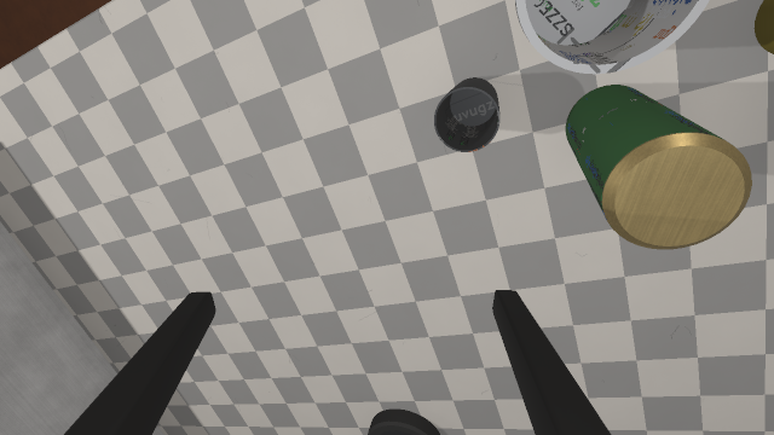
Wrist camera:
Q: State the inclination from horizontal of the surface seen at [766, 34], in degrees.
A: 90
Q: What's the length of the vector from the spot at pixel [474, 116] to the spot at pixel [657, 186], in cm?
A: 15.5
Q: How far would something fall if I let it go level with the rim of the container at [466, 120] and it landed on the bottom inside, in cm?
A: 5.6
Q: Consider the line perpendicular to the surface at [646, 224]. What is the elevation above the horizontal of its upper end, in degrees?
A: 90
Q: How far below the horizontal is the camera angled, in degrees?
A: 59
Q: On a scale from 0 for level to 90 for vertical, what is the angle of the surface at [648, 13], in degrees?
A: 88
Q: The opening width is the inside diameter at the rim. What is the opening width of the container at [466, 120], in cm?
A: 3.8
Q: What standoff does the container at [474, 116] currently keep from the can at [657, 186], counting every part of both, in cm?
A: 4.6
